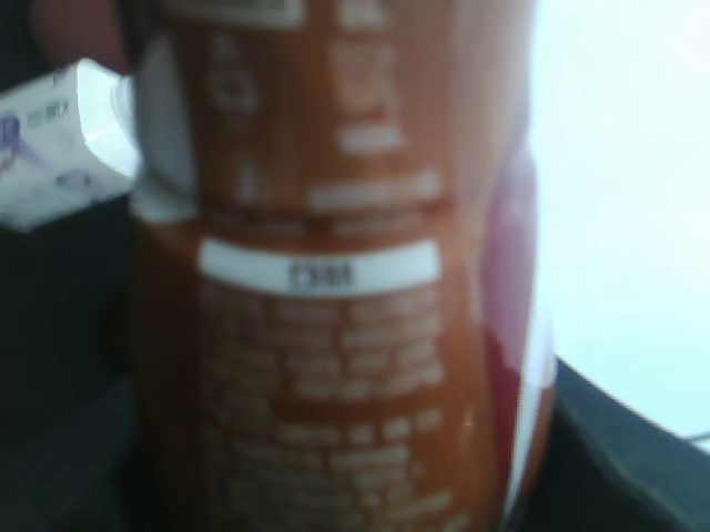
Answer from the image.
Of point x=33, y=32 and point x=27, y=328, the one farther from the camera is point x=33, y=32.
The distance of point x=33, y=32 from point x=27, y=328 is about 19.2 cm.
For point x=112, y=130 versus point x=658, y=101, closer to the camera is point x=112, y=130.
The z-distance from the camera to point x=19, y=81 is 33.0 cm.
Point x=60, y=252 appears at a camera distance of 32.3 cm.
